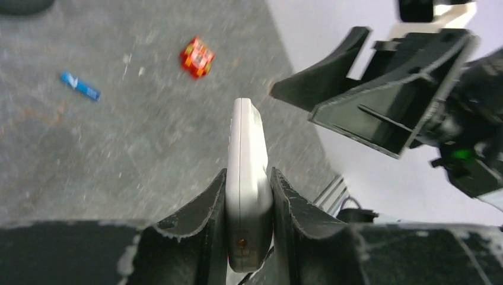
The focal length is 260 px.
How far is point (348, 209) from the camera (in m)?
0.496
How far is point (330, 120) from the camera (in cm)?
18.1
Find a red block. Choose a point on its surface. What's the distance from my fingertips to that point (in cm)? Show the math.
Where the fingertips would meet: at (251, 176), depth ≈ 14.9 cm
Red block: at (197, 57), depth ≈ 43.9 cm
Forward = object depth - fingertip depth = 43.9 - 14.9 = 29.0 cm
Right of the fingertips ≈ -9.8 cm
Down from the fingertips ≈ -16.6 cm
Distance = sqrt(forward^2 + right^2 + down^2) = sqrt(29.0^2 + (-9.8)^2 + (-16.6)^2) = 34.8 cm
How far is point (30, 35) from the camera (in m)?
0.276
